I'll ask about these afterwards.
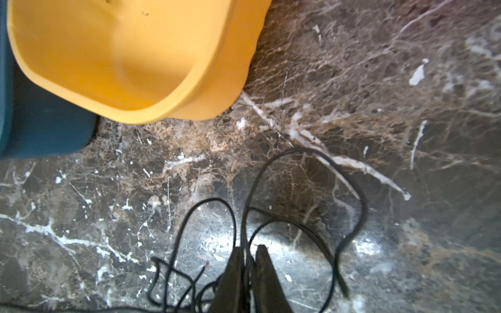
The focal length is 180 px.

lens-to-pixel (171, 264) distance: 15.9 centimeters
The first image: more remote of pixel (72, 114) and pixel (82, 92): pixel (72, 114)
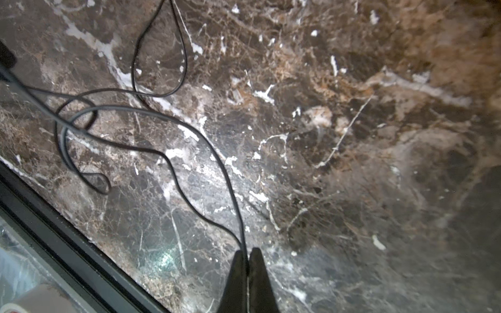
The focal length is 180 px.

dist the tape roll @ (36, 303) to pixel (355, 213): 29.4 centimeters
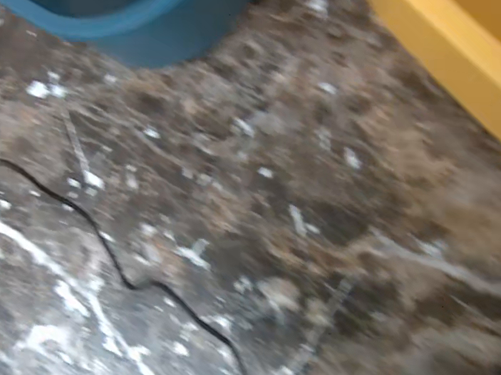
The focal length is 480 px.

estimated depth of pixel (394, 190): 19.2 centimeters
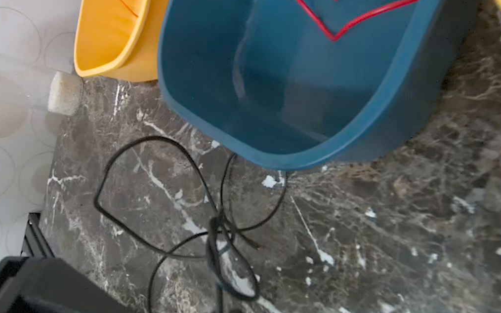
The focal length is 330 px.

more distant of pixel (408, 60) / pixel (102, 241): pixel (102, 241)
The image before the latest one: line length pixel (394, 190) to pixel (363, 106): 3.0 centimeters
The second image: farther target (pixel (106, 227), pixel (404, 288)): pixel (106, 227)
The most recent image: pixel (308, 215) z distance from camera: 19.6 centimeters
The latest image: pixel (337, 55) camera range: 19.2 centimeters
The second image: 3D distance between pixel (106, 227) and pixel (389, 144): 23.1 centimeters
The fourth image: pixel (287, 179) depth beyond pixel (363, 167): 3.2 centimeters
